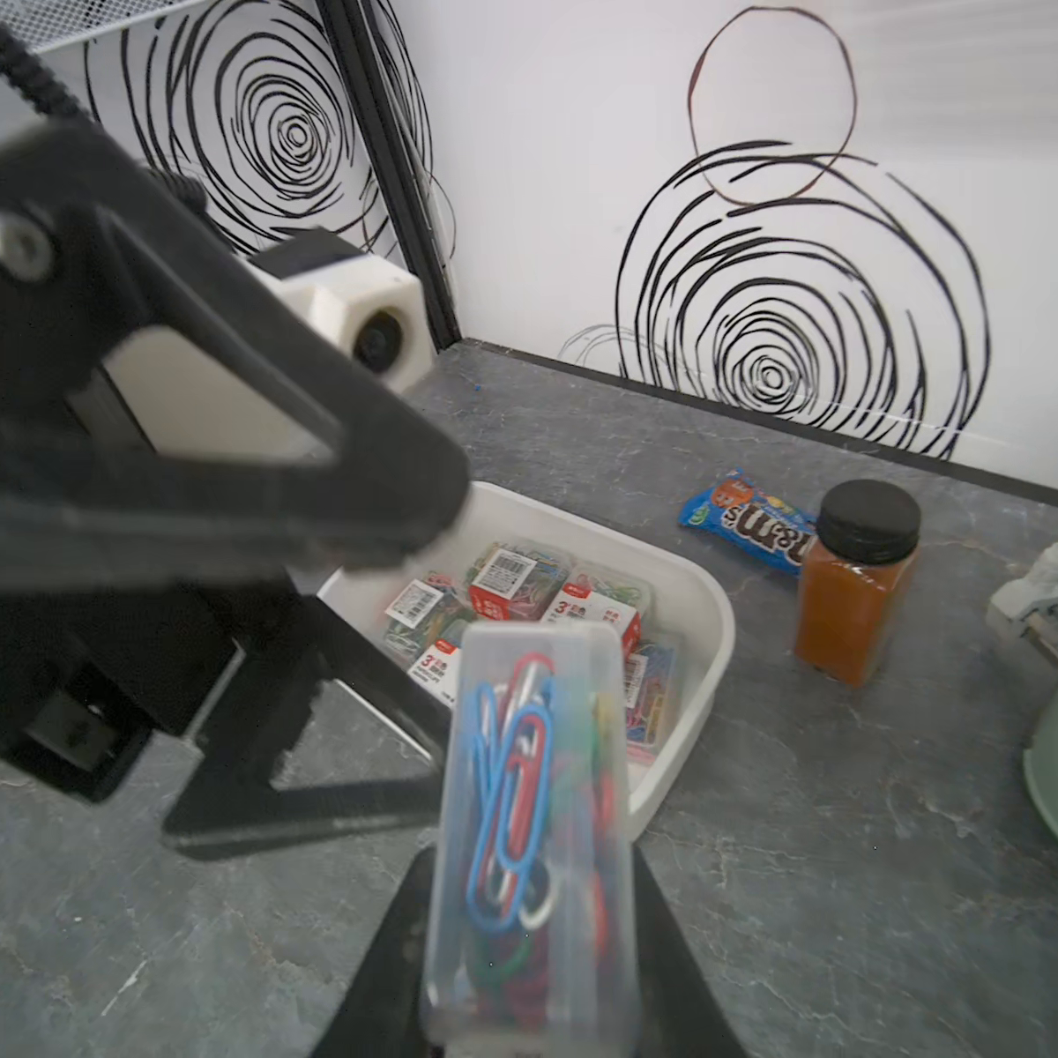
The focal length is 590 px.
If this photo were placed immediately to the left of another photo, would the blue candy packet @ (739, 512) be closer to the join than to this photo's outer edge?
yes
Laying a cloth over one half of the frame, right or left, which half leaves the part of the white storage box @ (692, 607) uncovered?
left
